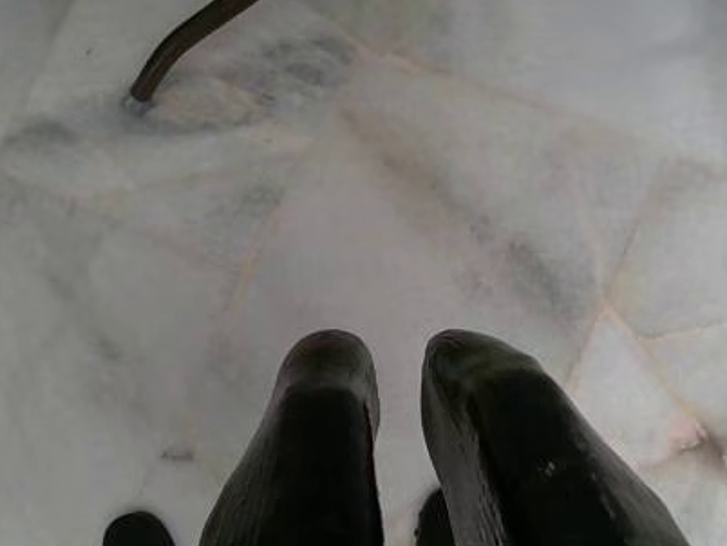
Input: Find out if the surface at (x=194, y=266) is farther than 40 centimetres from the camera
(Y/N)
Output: Y
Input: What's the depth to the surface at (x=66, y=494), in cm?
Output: Roughly 68.9 centimetres from the viewpoint.
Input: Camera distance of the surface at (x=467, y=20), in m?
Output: Roughly 0.732 metres from the viewpoint.
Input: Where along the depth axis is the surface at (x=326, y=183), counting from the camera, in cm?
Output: Depth: 72.0 centimetres.
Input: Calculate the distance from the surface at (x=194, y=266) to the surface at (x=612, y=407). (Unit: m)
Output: It comes to 0.412 metres.
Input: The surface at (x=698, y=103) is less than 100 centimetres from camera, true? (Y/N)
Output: Y
